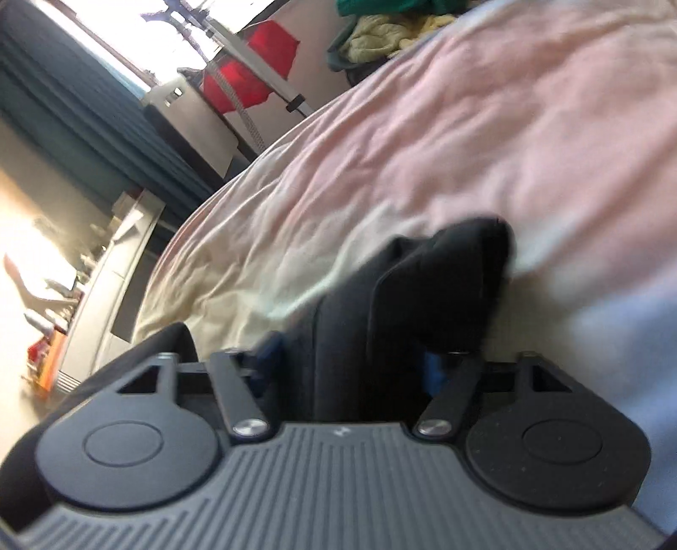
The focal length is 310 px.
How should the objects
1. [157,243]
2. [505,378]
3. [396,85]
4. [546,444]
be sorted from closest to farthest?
[546,444], [505,378], [396,85], [157,243]

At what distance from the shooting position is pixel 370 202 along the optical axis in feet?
0.791

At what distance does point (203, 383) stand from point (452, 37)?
0.391 metres

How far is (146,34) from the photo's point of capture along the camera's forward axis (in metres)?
1.064

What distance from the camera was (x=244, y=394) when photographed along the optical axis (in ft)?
0.231

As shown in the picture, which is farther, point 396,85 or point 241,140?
point 241,140

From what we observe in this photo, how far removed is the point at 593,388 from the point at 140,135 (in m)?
1.797

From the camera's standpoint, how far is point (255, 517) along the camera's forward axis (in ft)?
0.115

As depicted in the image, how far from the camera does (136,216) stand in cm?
129.3

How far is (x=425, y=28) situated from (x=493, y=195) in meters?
1.004

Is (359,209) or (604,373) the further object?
(359,209)

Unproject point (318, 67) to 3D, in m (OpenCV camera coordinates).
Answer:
(-0.114, -0.869, 1.200)

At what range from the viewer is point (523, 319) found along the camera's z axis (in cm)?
12.8

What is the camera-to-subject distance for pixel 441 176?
0.687 feet

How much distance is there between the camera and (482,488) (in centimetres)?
3.9

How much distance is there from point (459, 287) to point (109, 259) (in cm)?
145.2

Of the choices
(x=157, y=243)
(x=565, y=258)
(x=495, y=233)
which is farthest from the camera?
(x=157, y=243)

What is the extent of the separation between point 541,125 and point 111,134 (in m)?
1.840

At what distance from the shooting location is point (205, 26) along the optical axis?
0.672 metres

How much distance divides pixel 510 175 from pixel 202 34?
106.9 cm

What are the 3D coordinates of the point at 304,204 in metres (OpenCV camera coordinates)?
(-0.038, -0.057, 0.295)

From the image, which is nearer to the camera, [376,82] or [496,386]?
[496,386]

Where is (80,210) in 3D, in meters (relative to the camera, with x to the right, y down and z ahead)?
(-1.550, -0.322, 1.356)
